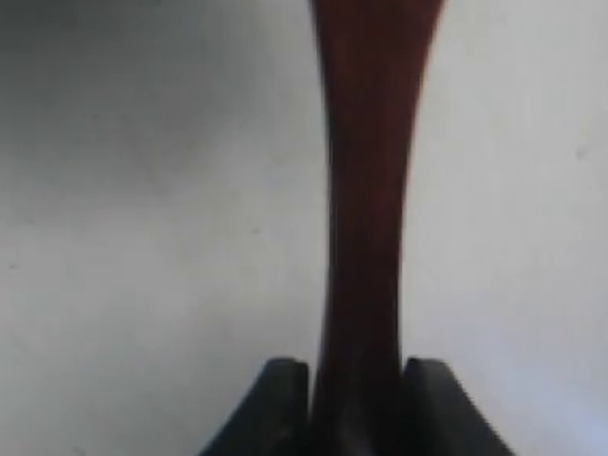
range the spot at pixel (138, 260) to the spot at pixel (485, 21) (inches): 4
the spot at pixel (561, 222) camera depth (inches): 10
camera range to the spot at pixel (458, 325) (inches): 10
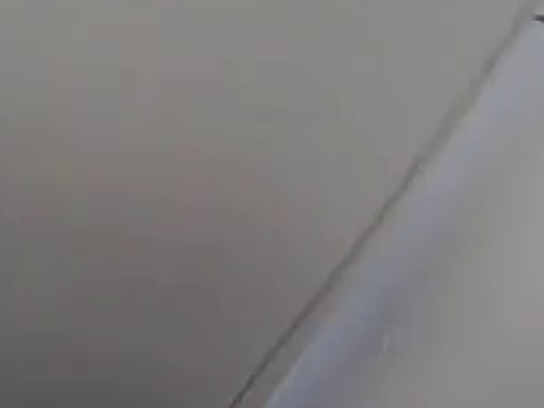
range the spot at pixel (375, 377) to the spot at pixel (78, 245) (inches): 13
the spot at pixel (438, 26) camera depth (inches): 36
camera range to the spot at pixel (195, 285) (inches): 40
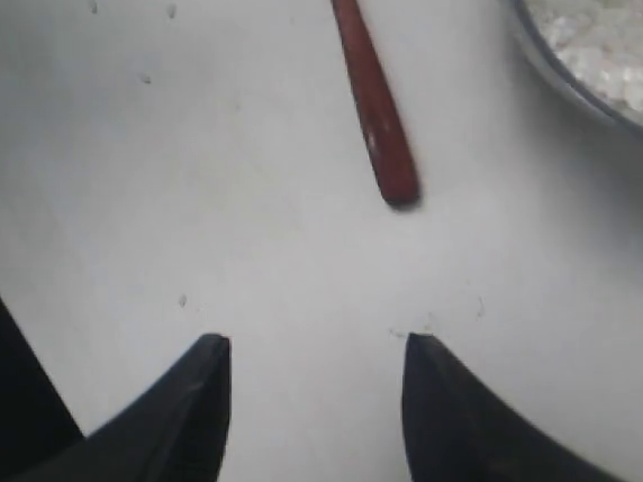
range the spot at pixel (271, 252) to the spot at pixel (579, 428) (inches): 6
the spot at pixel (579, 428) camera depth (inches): 9
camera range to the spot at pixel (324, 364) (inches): 9
